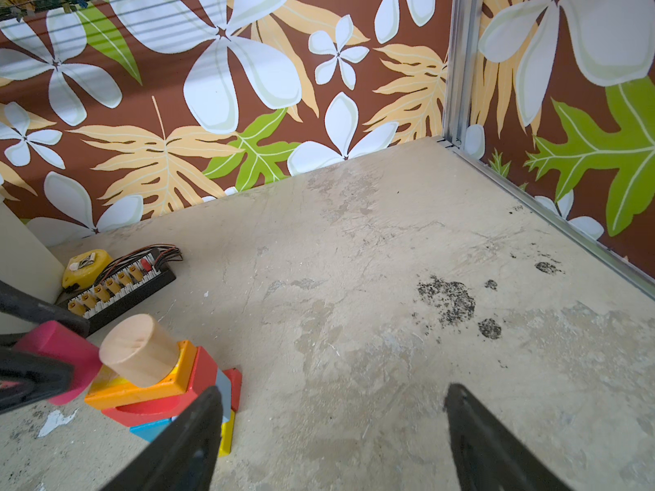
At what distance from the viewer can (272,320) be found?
11.58 inches

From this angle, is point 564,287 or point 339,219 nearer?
point 564,287

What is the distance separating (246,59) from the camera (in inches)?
16.97

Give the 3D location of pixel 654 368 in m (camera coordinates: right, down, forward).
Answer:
(0.241, 0.085, 0.199)

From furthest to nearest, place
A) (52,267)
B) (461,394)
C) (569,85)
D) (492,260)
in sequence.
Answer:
(52,267), (569,85), (492,260), (461,394)

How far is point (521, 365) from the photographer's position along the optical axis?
8.59 inches

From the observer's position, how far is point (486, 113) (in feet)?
1.578

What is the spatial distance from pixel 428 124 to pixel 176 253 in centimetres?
50.7

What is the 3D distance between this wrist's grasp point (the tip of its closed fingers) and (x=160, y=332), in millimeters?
121

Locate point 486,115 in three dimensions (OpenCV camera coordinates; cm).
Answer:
(28.2, -21.5, 48.3)

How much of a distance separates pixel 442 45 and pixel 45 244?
2.650 feet

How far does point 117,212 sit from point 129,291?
0.267 m

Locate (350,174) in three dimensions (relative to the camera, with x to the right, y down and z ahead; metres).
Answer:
(0.040, -0.117, 0.484)

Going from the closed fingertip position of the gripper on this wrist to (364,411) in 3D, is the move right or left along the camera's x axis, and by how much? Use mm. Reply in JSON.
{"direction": "right", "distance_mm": 28}

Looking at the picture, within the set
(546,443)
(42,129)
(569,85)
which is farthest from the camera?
(42,129)

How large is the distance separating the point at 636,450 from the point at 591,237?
0.878 ft

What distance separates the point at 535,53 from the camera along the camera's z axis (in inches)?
14.12

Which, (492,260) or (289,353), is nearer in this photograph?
(289,353)

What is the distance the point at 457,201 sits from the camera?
1.229ft

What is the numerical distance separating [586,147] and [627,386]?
264 mm

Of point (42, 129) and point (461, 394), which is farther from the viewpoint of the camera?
point (42, 129)

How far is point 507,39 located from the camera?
0.396 meters

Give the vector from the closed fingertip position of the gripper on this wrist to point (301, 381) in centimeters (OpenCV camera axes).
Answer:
(-2.3, 6.2, 14.8)

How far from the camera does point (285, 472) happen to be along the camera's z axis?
20.0 cm

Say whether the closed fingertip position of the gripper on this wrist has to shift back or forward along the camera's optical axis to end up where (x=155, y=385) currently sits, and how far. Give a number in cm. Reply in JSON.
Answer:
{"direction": "forward", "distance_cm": 7.3}

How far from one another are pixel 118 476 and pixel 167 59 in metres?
0.503

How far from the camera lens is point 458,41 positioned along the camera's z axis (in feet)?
1.512
